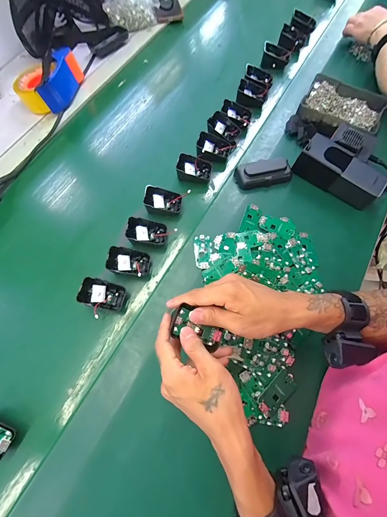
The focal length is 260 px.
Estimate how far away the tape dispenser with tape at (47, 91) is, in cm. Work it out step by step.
Opposite edges: (23, 103), (79, 65)
Physical span ≈ 15.6 cm
Span in the image = √((79 - 23)² + (103 - 65)²) = 68 px
Distance from the camera = focal length × physical span / span in the image = 260 × 15.6 / 68 = 59.6 cm
